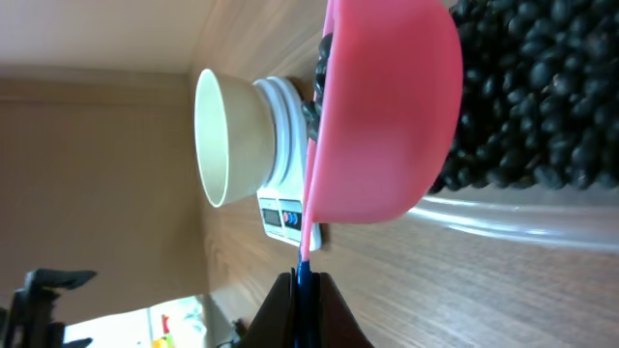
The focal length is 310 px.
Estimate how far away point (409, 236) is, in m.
0.25
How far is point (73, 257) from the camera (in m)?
0.94
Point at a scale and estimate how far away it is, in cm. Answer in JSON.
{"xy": [280, 192], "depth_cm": 40.7}
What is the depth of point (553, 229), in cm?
16.1
